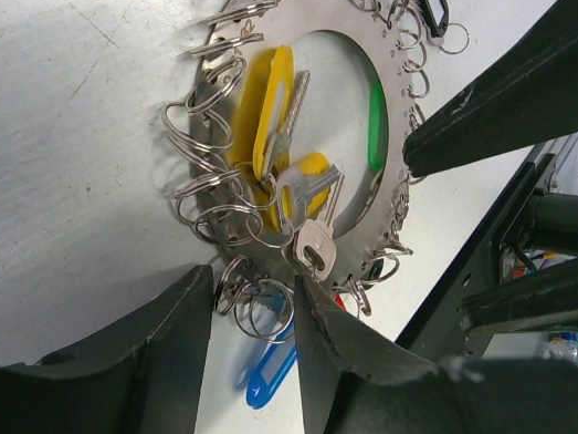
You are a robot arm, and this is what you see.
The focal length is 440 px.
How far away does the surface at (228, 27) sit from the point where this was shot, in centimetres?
14.2 cm
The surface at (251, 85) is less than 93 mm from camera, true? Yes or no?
no
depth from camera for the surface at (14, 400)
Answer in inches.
1.6 in
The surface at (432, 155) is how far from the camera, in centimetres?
13.9 cm
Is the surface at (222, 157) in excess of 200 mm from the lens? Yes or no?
no
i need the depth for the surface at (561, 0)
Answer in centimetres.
11.5 cm
